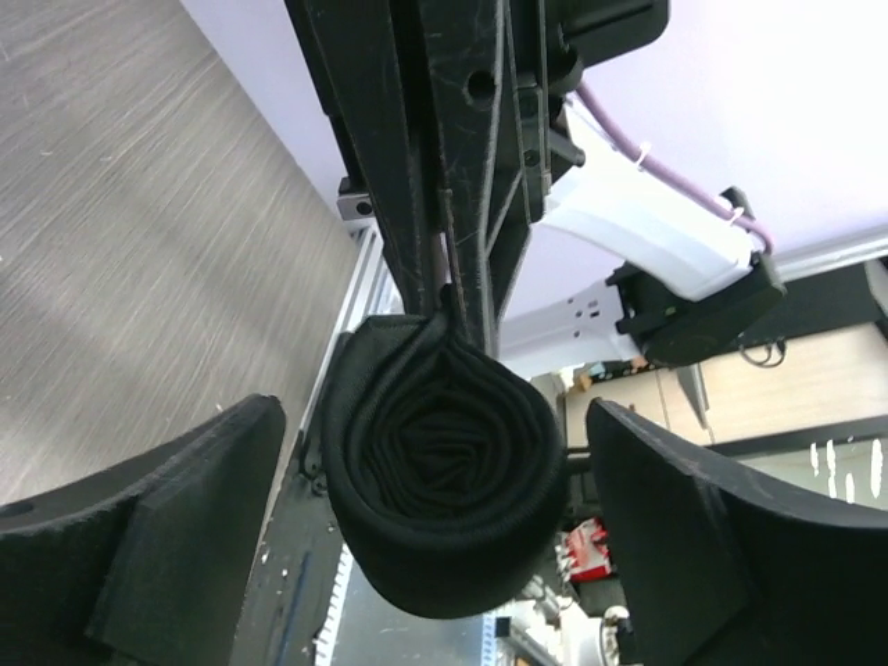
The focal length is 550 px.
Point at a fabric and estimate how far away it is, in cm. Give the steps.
Position in the image: (441, 450)
Endpoints: (432, 317), (456, 616)
Size in pixels = sqrt((456 - 432)^2 + (616 - 317)^2) = 300 px
Physical size: about 6.8 cm
Depth = focal length * physical size / size in pixels = 550 * 6.8 / 300 = 12.5 cm
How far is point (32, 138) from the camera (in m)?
0.388
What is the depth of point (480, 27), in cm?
13.3
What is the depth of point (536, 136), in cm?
18.0
